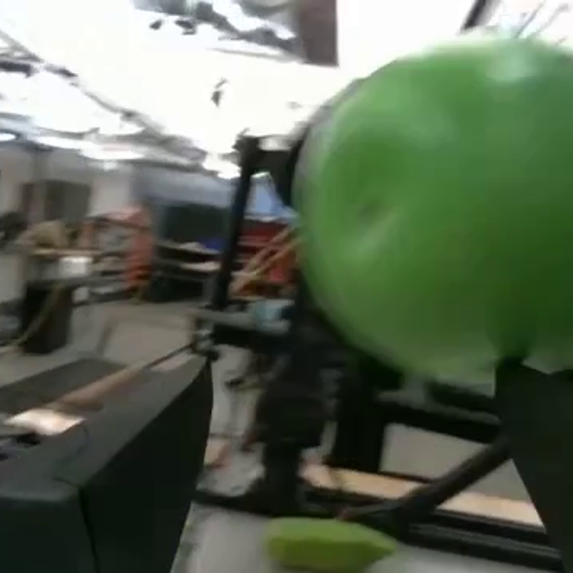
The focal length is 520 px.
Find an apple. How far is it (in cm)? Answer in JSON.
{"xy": [483, 207], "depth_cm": 9.5}
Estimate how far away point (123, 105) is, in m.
4.46
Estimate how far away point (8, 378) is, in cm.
319.7
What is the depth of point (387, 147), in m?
0.10
